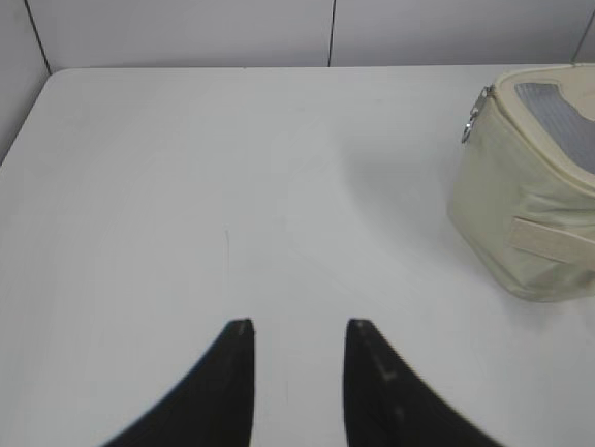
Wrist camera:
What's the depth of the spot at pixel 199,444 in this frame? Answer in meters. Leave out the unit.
0.070
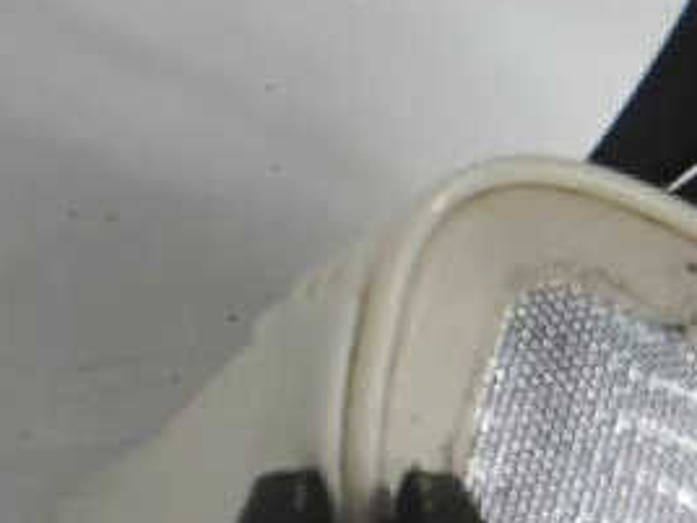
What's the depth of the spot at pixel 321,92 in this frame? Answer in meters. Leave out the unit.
0.287
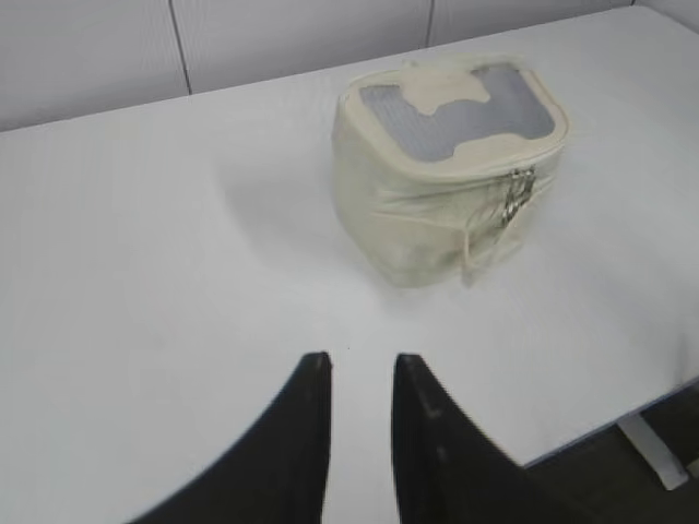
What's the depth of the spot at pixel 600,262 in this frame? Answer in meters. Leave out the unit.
0.497
